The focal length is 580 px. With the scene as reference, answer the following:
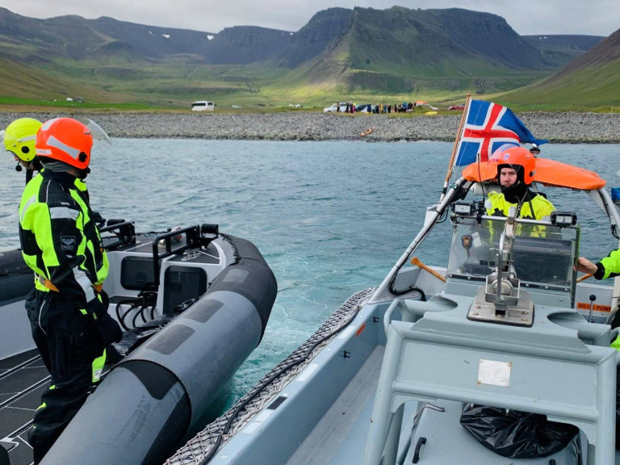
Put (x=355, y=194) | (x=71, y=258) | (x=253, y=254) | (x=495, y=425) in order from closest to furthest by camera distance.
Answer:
(x=495, y=425) → (x=71, y=258) → (x=253, y=254) → (x=355, y=194)

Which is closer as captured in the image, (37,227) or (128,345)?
(37,227)

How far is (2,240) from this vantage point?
551 inches

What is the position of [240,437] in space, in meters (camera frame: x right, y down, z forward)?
(-0.35, 1.05, 2.96)

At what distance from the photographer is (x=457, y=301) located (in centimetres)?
288

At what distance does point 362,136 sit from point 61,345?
44247mm

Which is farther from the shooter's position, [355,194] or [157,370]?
[355,194]

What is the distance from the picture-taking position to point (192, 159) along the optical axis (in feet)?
108

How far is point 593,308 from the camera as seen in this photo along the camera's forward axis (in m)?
5.26

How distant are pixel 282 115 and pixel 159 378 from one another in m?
53.1

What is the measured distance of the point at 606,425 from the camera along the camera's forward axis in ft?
7.09

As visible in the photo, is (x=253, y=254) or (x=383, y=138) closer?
(x=253, y=254)

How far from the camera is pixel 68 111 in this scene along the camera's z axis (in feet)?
192

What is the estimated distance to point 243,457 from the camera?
2.86m

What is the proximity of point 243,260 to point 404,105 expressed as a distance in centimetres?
6022

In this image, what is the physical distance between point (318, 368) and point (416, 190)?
18735 mm

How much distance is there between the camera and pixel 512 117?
555 centimetres

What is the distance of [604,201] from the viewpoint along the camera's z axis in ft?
15.2

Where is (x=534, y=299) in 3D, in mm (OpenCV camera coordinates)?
(1270, 382, 3227)

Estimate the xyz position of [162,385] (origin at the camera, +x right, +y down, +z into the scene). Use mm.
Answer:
(-931, 969, 3708)

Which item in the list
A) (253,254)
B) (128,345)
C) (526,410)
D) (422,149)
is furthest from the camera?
(422,149)

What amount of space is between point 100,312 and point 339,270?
316 inches

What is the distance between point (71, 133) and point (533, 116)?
53.6 metres
